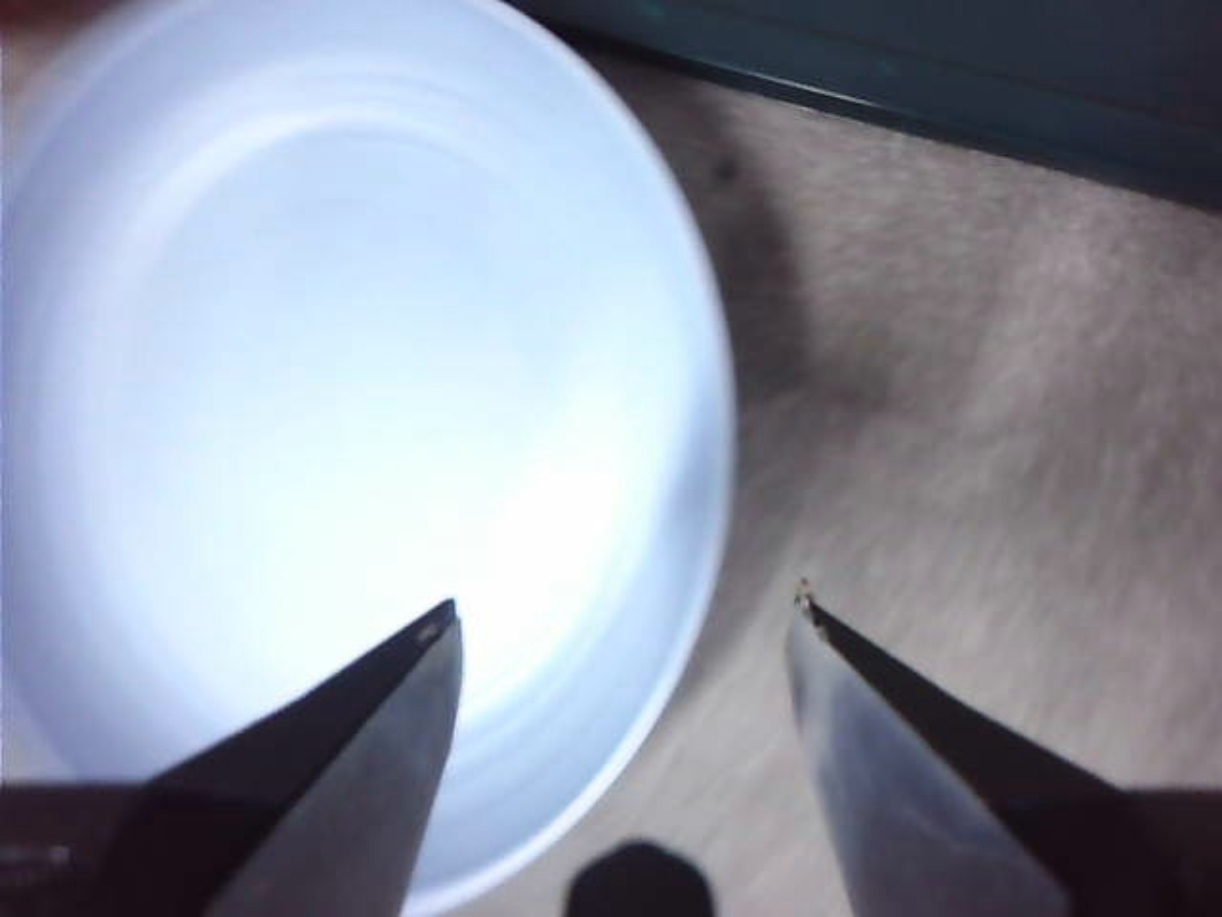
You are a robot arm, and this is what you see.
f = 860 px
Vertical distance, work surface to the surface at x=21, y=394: 0.000 meters
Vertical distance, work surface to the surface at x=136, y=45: 0.017 meters
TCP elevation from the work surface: 0.047 meters
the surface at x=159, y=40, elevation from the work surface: 0.015 meters
